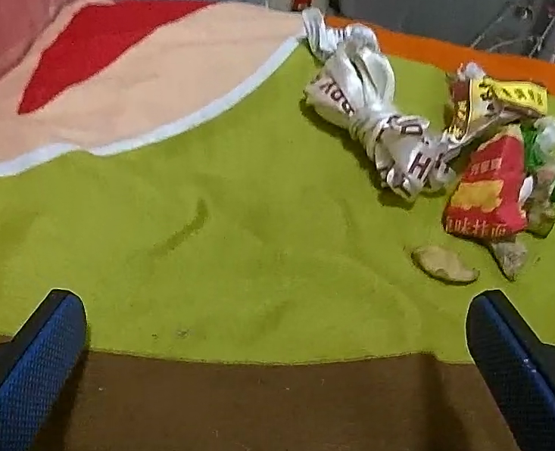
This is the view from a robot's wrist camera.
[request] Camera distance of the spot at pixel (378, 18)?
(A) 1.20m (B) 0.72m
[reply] (A)
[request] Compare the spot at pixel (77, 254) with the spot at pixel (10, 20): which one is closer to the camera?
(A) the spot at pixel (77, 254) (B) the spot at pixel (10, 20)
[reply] (A)
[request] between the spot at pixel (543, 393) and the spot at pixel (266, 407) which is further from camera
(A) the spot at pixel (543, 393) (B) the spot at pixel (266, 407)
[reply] (B)
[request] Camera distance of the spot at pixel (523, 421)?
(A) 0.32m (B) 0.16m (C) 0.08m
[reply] (C)
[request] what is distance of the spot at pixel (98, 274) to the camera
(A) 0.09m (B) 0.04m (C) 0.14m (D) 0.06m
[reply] (C)
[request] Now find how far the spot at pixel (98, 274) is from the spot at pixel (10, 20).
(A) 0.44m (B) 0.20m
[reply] (B)
